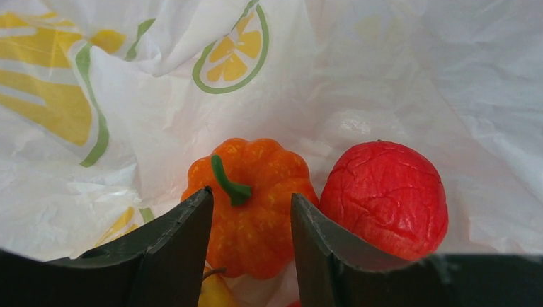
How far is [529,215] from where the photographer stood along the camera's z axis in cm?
18.9

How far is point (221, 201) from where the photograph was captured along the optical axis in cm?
15.7

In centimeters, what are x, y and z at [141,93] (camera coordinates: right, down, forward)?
(-10.6, -4.9, 24.7)

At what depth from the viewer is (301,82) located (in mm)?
231

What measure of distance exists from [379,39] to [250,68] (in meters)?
0.099

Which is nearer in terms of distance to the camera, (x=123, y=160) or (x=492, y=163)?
(x=492, y=163)

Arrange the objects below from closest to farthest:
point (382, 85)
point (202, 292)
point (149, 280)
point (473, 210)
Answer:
point (149, 280), point (202, 292), point (473, 210), point (382, 85)

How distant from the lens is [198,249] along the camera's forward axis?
119 millimetres

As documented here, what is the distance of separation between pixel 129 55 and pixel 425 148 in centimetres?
24.3

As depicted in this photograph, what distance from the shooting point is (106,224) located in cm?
22.1

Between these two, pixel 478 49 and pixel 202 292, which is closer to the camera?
pixel 202 292

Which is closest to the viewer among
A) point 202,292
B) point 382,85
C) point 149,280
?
point 149,280

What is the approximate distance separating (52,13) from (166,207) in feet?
0.726

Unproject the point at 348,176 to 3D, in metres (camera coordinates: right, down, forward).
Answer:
(0.040, 0.012, 0.159)

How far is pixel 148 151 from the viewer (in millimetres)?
232

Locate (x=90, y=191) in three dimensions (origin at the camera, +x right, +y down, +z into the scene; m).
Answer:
(-0.140, 0.029, 0.229)

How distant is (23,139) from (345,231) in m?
0.282

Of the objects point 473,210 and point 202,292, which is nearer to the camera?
point 202,292

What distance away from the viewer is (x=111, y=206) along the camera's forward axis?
224 millimetres

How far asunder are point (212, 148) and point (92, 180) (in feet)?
0.324

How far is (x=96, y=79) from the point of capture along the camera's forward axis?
25.6 cm

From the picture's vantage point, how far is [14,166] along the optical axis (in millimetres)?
243

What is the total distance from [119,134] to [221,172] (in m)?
0.132
